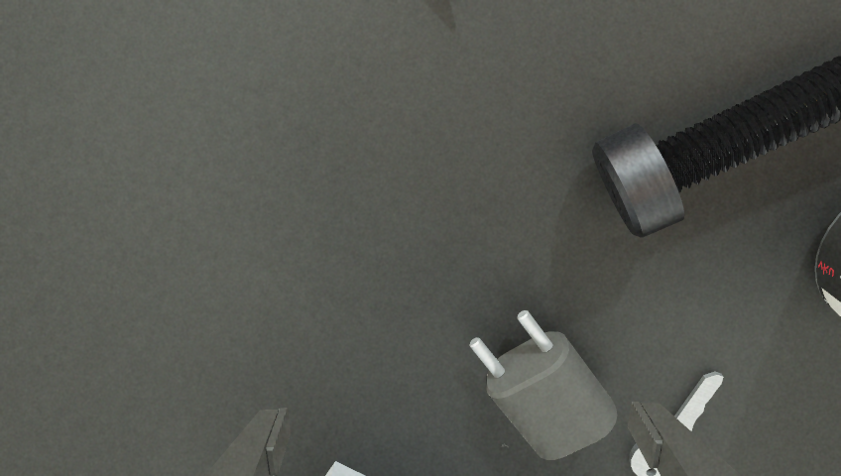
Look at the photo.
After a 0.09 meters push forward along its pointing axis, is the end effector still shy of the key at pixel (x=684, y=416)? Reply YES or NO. NO.
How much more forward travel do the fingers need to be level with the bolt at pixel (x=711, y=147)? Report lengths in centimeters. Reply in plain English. Looking down the gripper's axis, the fingertips are behind the bolt at pixel (x=711, y=147) by 2.9 centimeters.
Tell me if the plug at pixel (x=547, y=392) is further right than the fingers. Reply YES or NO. YES.
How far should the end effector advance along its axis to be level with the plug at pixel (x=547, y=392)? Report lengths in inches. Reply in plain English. Along the gripper's pointing direction, the plug at pixel (x=547, y=392) lies ahead of the fingertips by 1.3 inches.
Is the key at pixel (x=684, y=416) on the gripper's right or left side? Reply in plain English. To bring the tool in line with the key at pixel (x=684, y=416), nudge it right.
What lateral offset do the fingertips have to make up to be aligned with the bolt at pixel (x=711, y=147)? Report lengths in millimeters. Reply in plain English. The left/right gap between the gripper fingers and the bolt at pixel (x=711, y=147) measures 68 millimeters right.
